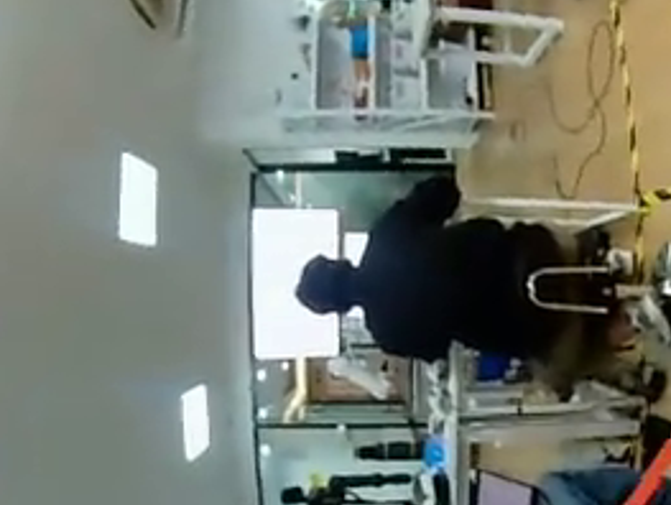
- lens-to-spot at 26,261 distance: 7.6 ft
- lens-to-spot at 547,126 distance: 9.3 ft
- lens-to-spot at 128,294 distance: 11.3 ft
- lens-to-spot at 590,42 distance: 7.1 ft
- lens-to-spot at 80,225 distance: 9.2 ft
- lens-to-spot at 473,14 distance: 8.2 ft
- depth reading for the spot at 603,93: 6.8 ft
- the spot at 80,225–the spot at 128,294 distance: 2.5 ft
